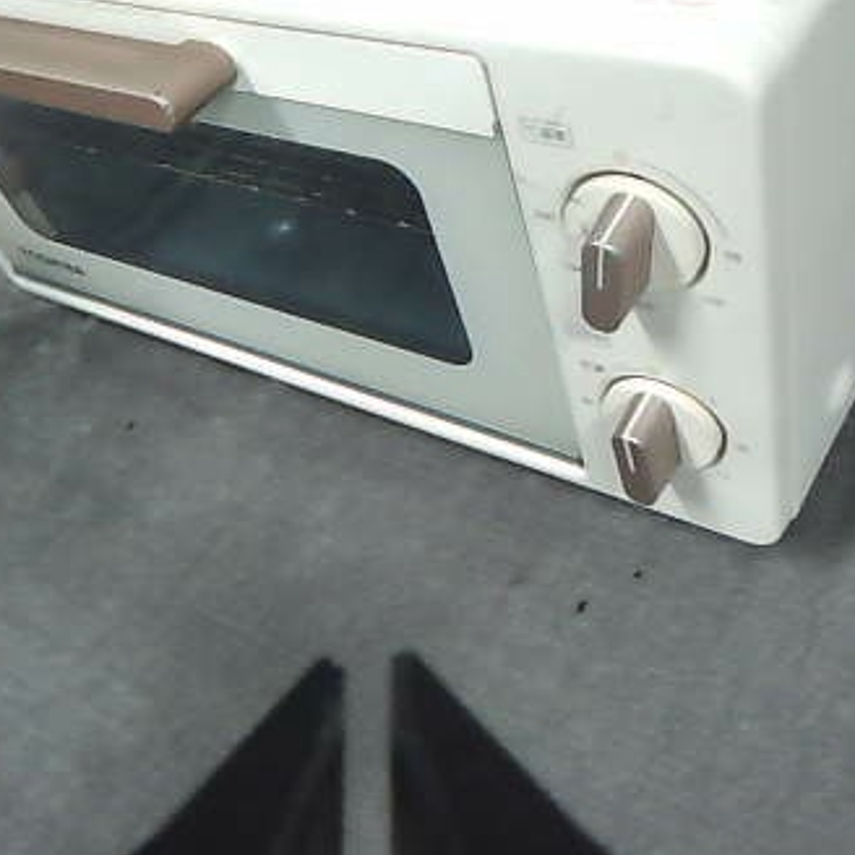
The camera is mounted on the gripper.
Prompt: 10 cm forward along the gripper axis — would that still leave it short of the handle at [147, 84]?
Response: yes

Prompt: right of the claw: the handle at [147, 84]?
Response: no

